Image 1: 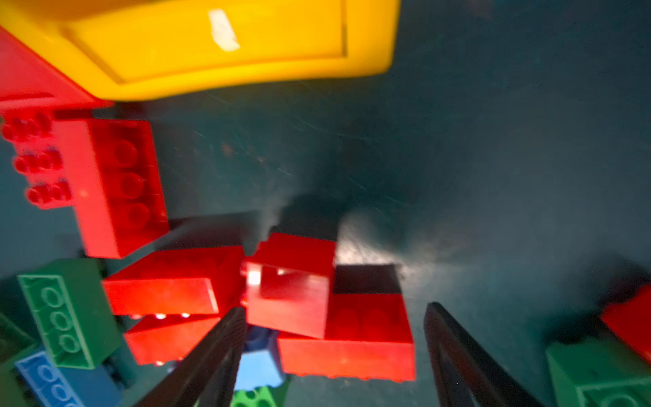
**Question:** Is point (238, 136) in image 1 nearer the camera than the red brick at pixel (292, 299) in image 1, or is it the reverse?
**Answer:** The red brick at pixel (292, 299) in image 1.

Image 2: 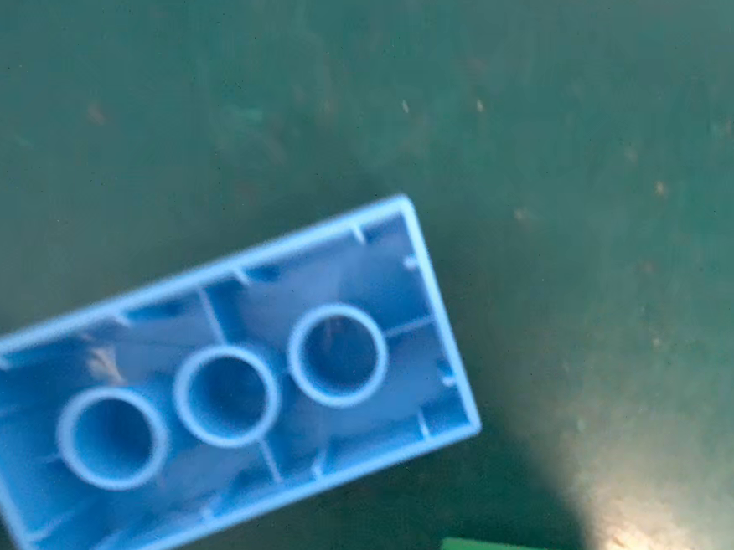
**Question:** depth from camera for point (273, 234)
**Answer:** 10.3cm.

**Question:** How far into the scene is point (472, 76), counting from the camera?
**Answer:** 10.2cm.

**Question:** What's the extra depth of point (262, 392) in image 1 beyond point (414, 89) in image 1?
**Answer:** 2.5cm.

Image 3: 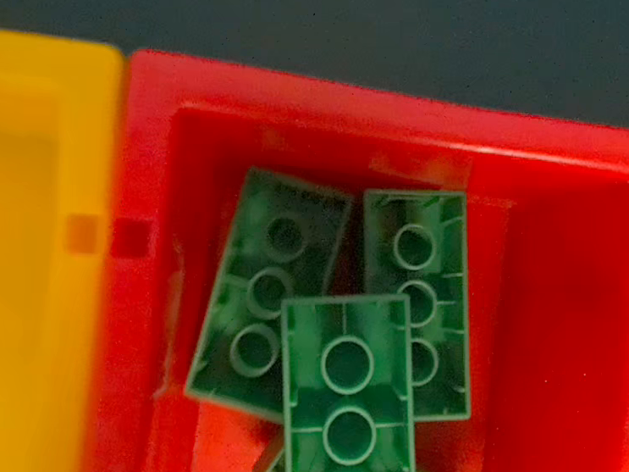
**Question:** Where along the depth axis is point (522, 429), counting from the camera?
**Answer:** 16.5cm.

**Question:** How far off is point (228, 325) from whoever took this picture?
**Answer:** 15.7cm.

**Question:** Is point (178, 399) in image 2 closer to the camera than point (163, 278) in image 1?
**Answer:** Yes.

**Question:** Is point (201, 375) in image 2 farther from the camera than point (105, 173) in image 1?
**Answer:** No.

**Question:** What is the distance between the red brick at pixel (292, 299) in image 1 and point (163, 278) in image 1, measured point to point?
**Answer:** 6.5cm.

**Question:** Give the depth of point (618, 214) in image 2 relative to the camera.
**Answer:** 10.0cm.

